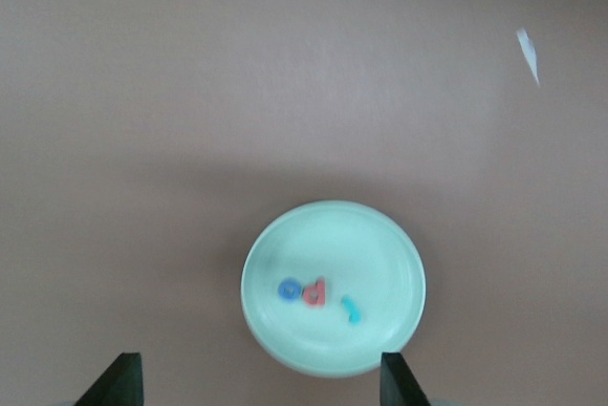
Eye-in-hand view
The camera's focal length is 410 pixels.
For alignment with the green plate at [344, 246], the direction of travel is right.
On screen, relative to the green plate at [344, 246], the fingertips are lower.
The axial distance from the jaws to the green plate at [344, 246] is 28.6 centimeters.
